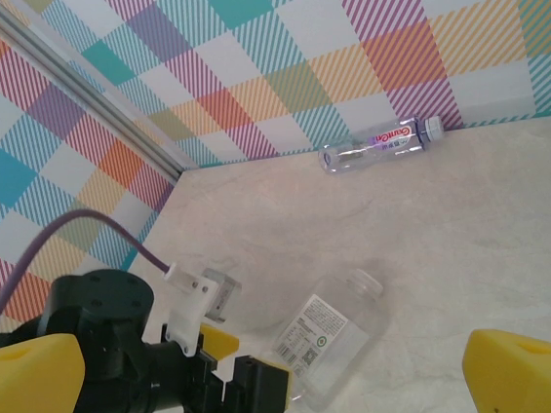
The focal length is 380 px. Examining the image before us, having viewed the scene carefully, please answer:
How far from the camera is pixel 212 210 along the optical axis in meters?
0.780

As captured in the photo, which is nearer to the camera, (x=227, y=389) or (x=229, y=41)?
(x=227, y=389)

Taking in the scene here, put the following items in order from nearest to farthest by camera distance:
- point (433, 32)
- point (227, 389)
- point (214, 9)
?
point (227, 389), point (433, 32), point (214, 9)

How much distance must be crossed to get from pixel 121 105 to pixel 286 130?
39.2 cm

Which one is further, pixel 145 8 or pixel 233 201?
pixel 233 201

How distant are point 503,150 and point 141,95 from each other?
25.90 inches

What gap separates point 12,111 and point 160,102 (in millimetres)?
279

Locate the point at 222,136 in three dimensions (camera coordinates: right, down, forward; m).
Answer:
(-0.111, -0.147, 0.807)

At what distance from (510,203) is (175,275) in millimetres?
382

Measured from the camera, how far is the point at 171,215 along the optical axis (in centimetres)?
86.3

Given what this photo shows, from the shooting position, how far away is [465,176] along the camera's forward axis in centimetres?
49.8

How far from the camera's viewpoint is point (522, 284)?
389mm

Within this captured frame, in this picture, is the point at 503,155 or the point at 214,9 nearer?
the point at 503,155

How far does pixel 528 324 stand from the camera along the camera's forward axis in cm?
36.7

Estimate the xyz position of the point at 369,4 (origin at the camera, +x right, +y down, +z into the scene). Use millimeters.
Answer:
(113, -244, 462)

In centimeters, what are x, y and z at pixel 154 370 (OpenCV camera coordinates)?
(-9.9, 13.4, 30.7)

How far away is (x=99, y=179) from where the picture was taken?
2.795 ft

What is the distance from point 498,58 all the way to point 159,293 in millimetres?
647

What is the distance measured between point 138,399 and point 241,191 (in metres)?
0.505

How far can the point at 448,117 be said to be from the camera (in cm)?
56.1

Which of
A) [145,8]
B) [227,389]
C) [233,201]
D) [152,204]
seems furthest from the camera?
[152,204]

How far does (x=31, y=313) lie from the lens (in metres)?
0.735

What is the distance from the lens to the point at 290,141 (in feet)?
2.434
